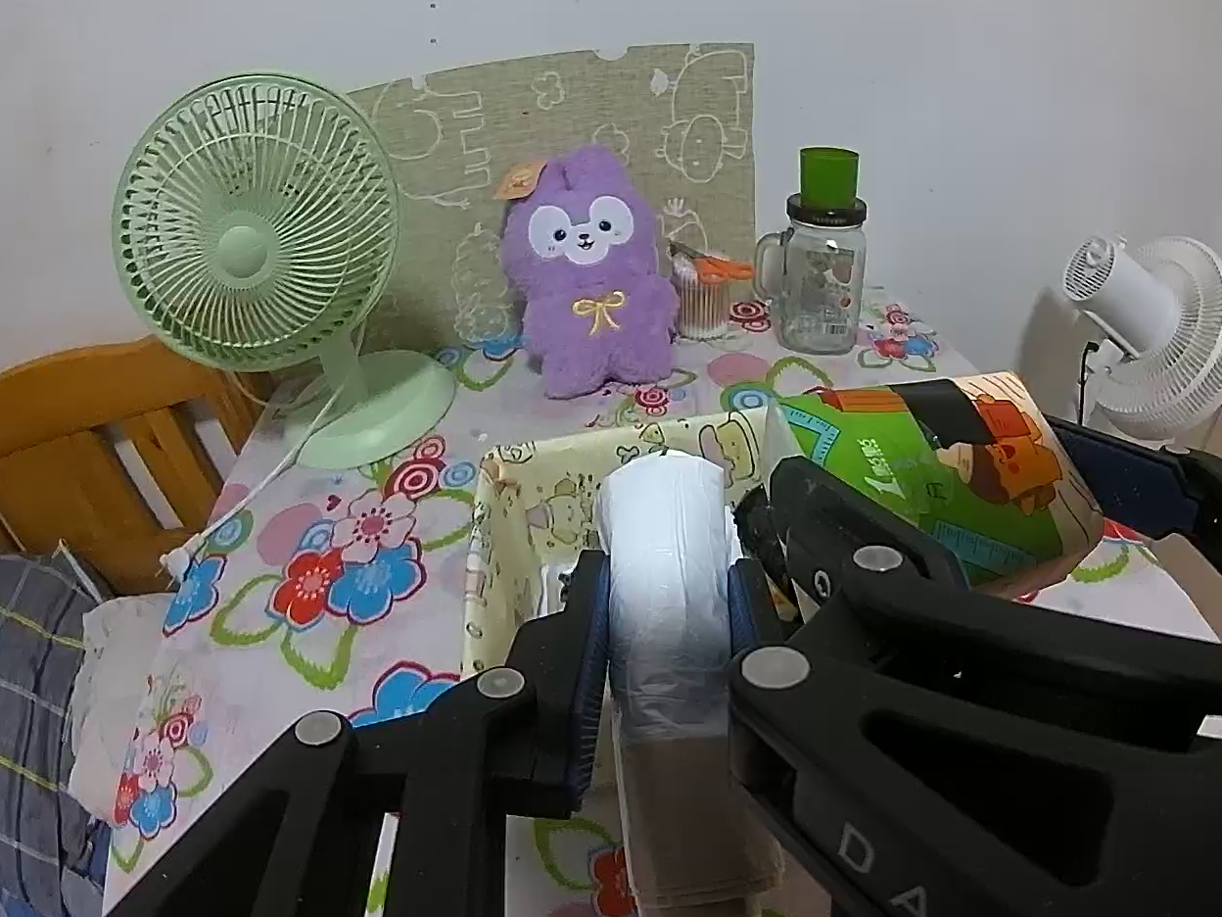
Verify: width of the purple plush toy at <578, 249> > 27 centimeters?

no

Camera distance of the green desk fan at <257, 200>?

approx. 29.4 centimeters

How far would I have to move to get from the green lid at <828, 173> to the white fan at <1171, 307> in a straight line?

approx. 52.4 centimeters

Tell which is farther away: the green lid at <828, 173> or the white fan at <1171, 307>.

the white fan

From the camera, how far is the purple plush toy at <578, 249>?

approx. 49.1 centimeters

